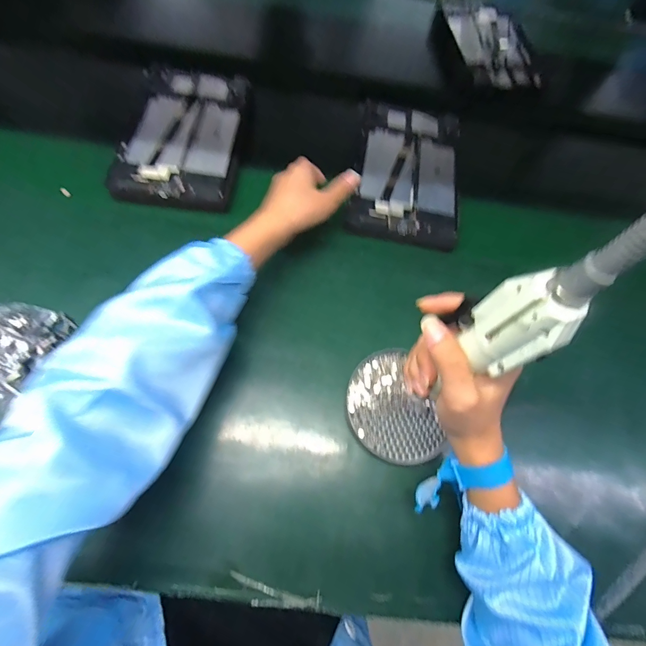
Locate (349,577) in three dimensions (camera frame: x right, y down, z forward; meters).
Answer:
(0.024, 0.232, 0.318)

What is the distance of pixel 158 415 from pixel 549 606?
0.32 meters

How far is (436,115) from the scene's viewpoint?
1.822 feet

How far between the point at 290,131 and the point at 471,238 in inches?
13.71

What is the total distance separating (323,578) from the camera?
0.32 metres

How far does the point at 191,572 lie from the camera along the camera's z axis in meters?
0.31

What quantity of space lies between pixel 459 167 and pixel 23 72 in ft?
2.85

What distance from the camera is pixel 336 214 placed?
1.487 feet

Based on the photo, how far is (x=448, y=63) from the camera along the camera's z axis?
0.65 m

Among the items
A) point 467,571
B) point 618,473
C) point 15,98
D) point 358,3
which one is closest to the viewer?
point 467,571

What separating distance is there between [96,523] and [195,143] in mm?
454

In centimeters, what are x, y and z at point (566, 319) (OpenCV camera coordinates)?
(12.1, -0.2, 17.4)

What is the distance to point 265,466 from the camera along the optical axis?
351mm

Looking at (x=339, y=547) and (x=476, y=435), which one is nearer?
(x=476, y=435)

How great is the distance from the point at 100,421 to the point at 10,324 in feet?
0.80

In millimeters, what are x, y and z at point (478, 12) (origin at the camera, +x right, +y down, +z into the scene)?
(298, -594, 668)

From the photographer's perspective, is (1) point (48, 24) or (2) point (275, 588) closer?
(2) point (275, 588)

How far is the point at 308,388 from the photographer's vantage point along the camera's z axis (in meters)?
0.38

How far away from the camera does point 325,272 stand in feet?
1.43

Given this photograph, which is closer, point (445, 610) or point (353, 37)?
point (445, 610)

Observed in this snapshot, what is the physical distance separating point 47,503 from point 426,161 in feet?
1.83

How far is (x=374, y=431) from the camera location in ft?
1.18

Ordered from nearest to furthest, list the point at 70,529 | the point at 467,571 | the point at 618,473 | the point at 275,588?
the point at 70,529, the point at 467,571, the point at 275,588, the point at 618,473
